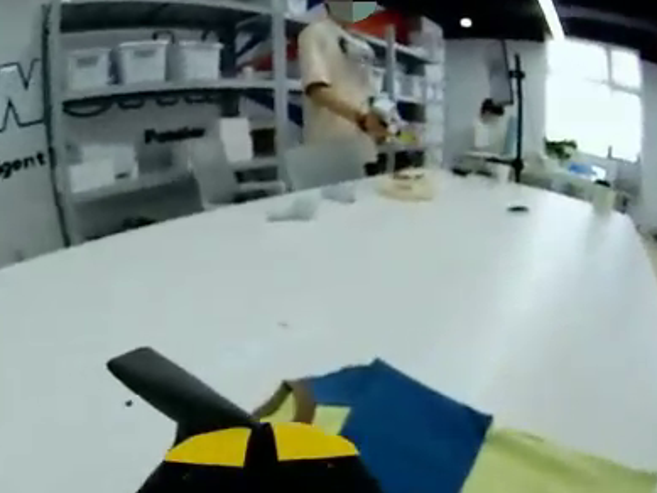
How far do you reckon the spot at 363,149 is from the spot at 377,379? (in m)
roughly 1.342 metres

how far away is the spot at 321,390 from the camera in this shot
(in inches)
Estimated at 13.8 inches.

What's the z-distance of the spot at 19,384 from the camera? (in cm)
Maybe 28.5 centimetres.

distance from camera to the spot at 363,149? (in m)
Approximately 1.574 metres.

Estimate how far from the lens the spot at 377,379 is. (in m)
That's 0.366 metres.

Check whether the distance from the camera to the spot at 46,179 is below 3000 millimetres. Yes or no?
Yes.

